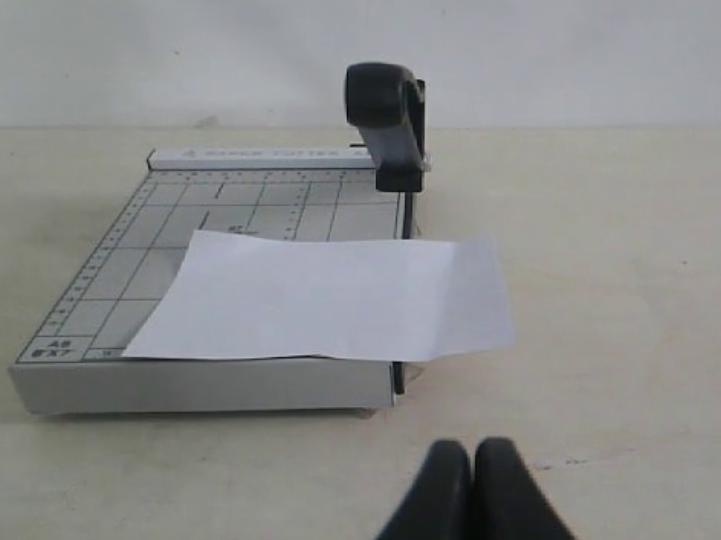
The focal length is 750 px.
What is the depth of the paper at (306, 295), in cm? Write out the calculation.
True span ≈ 18.0 cm
Edges: (166, 294), (506, 297)
Apparent span = √((506 − 166)² + (297 − 294)²) = 340 px
Depth = focal length × true span / apparent span = 750 × 18.0 / 340 = 39.7 cm
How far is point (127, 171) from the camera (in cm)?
60.1
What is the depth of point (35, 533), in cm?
32.7
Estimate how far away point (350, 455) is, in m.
0.36
